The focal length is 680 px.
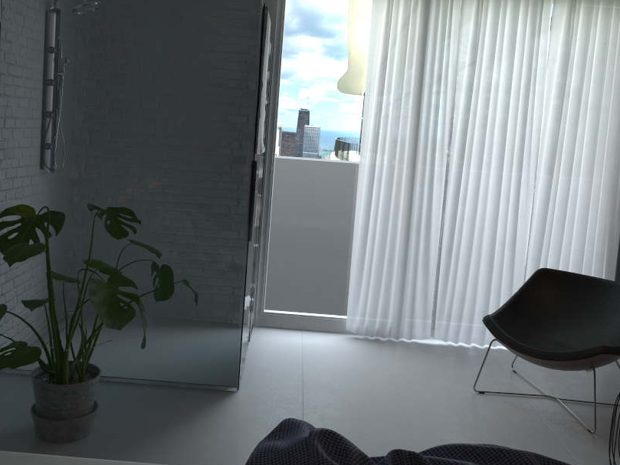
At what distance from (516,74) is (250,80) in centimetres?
209

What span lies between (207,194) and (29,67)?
1158mm

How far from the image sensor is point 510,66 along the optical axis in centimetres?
459

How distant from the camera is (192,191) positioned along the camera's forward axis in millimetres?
3601

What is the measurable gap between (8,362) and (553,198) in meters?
3.62

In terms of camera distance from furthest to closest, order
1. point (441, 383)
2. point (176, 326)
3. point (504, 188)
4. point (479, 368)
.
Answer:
point (504, 188)
point (479, 368)
point (441, 383)
point (176, 326)

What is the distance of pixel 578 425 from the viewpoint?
374cm

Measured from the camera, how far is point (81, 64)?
3.48 metres

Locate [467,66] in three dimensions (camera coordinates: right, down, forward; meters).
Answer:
(1.09, -1.15, 4.65)

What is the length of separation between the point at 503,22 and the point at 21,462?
13.0 feet

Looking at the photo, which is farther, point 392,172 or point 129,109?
point 392,172

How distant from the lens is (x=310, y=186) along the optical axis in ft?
16.0

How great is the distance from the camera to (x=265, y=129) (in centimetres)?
462

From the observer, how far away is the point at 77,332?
3.72 metres

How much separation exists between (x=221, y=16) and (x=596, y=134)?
273 cm

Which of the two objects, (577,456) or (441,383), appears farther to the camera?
(441,383)

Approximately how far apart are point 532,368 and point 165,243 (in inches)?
101

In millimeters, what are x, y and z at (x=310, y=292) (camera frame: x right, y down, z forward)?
(3, 434, 4989)

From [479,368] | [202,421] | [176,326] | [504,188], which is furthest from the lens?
[504,188]

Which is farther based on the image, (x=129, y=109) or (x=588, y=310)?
(x=588, y=310)

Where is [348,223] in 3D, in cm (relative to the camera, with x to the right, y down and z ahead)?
(27, -7, 491)

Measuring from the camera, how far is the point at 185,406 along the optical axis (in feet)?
11.6

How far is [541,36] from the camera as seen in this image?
4613 millimetres
